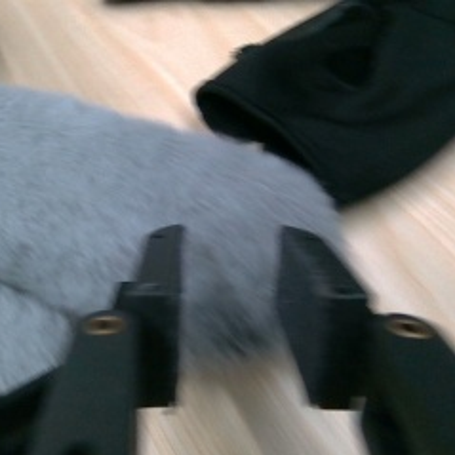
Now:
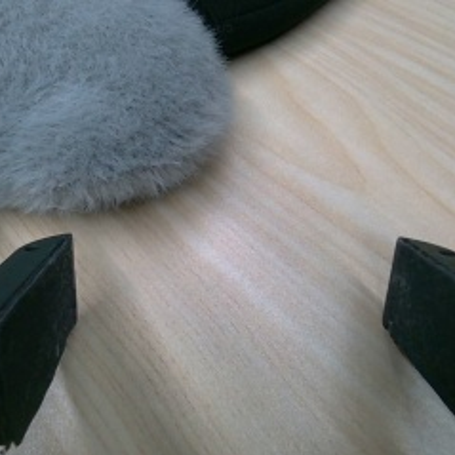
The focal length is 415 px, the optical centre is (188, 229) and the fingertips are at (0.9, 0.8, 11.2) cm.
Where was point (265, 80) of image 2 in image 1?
[374, 233]
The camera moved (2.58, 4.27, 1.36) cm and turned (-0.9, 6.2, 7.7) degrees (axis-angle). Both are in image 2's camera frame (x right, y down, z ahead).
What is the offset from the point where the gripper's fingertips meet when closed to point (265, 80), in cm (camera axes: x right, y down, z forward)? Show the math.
In image 1: (374, 233)
Lens distortion: small
Corrected for the turn = (374, 233) rotated by (0.9, -6.2, -7.7) degrees = (321, 205)
Shift in y = 205 - 80 = 125 px
Pixels from centre = 205 - 229 = -24 px
Depth = (focal length · move down - pixels from centre · move ahead) / shift = (415 · 4.27 - (-24) · 1.36) / 125 = (1772.05 - (-32.64)) / 125 = 1804.69 / 125 = 14.4 cm
Right of the camera = (x - centre x) · depth / focal length = (265 - 188) · 14.4 / 415 = 2.7 cm
Down from the camera = (y - centre y) · depth / focal length = (80 - 229) · 14.4 / 415 = -5.2 cm
Offset = (right, down, depth) - fingertips = (2.7, -5.2, 14.4) - (0.9, 0.8, 11.2) = (1.8, -6.0, 3.2) cm
Would the fingertips close on that exact spot? no
